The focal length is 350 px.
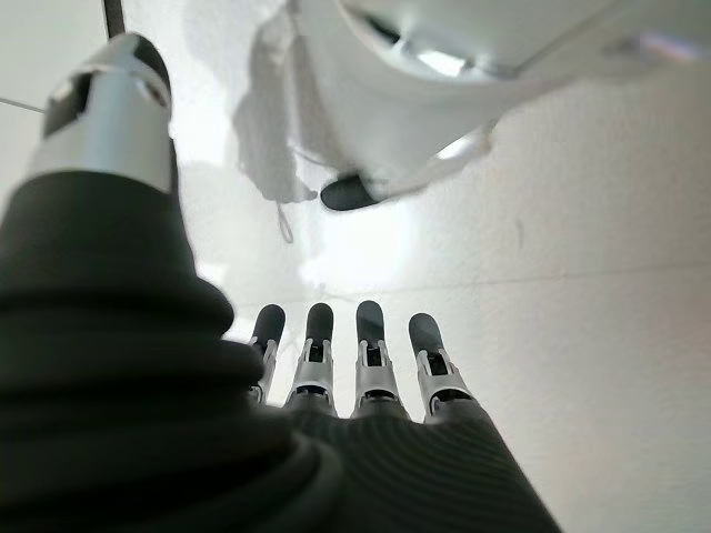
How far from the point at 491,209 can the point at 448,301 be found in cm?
18.6

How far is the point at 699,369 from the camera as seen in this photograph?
0.71 meters

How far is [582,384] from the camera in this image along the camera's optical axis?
2.291 feet

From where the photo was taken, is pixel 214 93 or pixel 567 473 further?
pixel 567 473

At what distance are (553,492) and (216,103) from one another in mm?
982

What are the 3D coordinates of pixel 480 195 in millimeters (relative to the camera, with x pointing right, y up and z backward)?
(266, 92, -626)

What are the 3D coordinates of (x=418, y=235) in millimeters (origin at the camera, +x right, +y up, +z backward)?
(158, 20, -631)

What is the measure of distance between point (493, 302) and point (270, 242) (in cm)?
43.3

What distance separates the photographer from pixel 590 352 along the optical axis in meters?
0.69

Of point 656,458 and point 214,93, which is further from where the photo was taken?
point 656,458

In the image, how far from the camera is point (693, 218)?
2.077 ft

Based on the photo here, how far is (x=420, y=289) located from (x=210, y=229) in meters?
0.39

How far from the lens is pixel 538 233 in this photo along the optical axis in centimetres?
63.7

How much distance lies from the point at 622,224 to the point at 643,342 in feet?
0.80

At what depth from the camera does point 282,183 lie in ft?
1.86

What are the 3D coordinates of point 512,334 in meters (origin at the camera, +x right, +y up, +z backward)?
(0.347, -0.168, -0.678)

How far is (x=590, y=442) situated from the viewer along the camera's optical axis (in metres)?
0.72

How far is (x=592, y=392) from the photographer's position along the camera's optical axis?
702 mm

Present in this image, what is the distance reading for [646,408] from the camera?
0.71 m

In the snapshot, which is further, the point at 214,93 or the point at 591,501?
the point at 591,501

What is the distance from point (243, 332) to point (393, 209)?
0.35 meters
